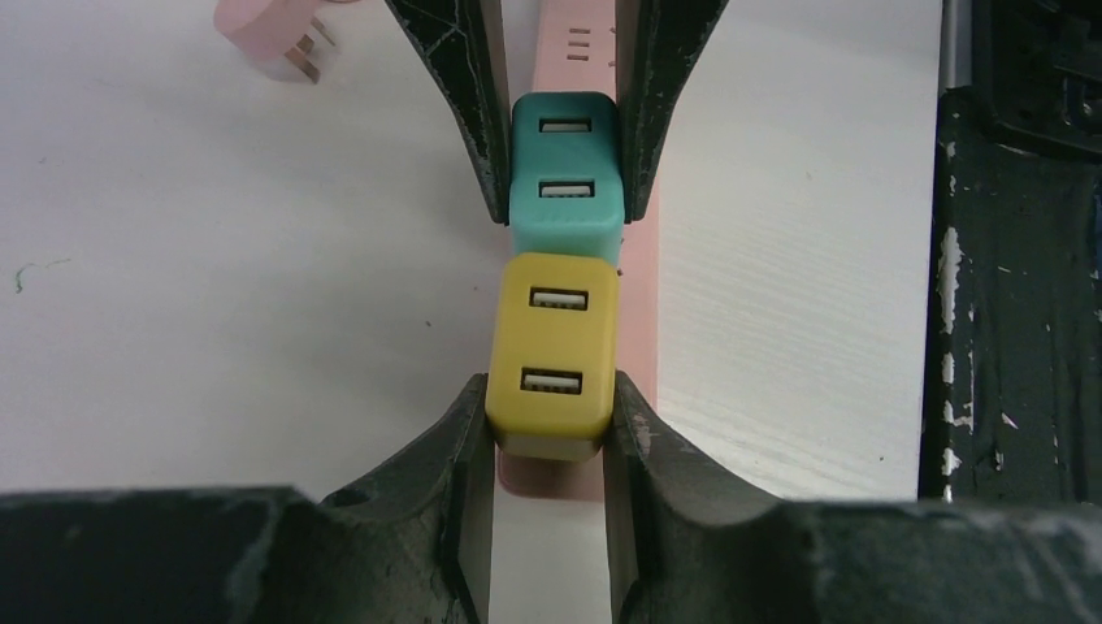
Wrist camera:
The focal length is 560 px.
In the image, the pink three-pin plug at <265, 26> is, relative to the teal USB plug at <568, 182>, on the left.
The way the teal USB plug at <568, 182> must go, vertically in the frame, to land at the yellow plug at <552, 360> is down.
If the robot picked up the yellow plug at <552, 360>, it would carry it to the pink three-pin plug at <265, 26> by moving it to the left in the frame.
